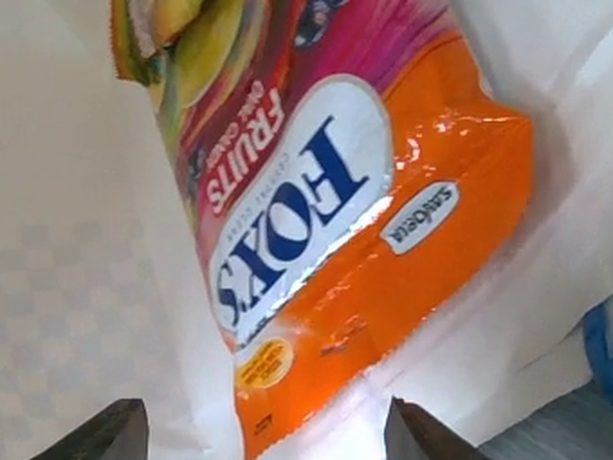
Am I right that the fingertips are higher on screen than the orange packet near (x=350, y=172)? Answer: no
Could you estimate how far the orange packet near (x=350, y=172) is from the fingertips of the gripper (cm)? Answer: 5.9 centimeters
